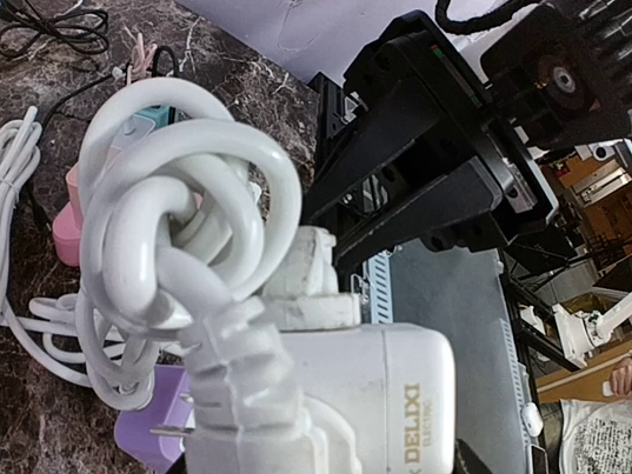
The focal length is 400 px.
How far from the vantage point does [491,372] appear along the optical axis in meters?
0.584

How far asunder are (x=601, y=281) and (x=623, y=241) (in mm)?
1183

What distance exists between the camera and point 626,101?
63 millimetres

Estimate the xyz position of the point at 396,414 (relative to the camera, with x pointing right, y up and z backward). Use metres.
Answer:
(0.016, -0.035, -0.074)

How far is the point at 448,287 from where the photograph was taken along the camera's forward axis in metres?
0.613

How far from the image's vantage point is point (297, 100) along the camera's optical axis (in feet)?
1.940

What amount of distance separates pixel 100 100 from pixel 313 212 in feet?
1.058

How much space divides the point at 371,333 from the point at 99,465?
228 millimetres

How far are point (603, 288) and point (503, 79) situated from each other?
118.46 inches

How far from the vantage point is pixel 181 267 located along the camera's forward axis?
0.060 metres

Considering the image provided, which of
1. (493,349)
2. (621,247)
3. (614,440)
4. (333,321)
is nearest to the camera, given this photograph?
(333,321)

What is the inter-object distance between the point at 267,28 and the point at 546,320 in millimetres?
875

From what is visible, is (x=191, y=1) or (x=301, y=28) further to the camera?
(x=301, y=28)

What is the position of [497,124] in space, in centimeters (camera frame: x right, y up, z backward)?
(6.8, 4.3, -13.9)

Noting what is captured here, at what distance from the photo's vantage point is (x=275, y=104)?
1.792 feet

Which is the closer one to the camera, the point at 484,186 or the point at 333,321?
the point at 333,321

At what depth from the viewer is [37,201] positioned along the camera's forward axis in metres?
0.258

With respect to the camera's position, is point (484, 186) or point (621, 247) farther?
point (621, 247)

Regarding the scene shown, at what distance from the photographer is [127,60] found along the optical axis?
39.2cm

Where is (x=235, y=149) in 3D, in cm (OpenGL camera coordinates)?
(-1.6, 1.7, -7.8)

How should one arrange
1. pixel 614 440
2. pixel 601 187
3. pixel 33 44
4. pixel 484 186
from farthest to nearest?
pixel 601 187, pixel 614 440, pixel 33 44, pixel 484 186

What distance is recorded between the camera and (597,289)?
2404mm

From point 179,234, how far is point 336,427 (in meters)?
0.050
